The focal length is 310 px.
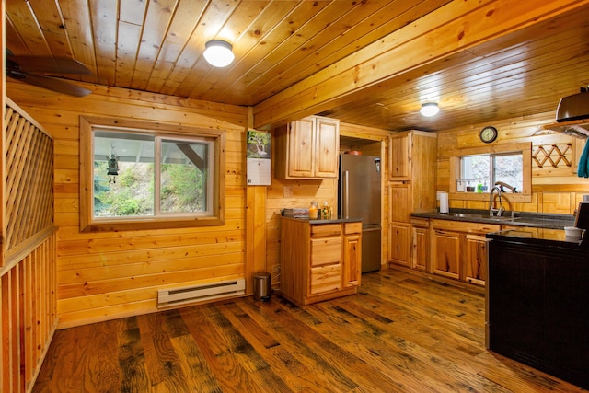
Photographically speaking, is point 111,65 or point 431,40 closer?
point 431,40

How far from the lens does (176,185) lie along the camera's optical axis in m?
3.44

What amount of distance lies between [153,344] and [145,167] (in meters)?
1.73

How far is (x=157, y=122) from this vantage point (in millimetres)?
3209

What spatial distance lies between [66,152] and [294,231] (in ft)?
7.65

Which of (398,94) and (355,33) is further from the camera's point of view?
(398,94)

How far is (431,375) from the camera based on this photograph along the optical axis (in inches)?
83.6

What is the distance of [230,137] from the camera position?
3.60m

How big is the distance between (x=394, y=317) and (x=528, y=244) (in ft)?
4.51

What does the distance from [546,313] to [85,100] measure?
4127 millimetres

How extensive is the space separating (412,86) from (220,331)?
2897mm

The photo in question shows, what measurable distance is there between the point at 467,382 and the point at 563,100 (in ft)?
6.56

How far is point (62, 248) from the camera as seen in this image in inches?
112

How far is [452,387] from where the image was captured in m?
1.99

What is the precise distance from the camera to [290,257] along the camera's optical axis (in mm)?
3639

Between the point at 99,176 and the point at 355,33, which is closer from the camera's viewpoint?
the point at 355,33

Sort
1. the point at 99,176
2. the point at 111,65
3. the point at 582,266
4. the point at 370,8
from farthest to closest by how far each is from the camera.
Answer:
1. the point at 99,176
2. the point at 111,65
3. the point at 582,266
4. the point at 370,8

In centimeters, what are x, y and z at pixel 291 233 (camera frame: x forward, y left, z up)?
(363, 4, -43)

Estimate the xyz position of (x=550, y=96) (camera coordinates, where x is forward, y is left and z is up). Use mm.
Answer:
(3244, -2657, 1040)

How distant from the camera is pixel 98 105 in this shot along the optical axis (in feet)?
9.66

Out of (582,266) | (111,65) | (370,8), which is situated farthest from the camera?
(111,65)

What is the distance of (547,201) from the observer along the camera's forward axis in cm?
389

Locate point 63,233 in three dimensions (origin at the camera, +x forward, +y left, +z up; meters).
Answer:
(2.84, 2.10, -0.33)
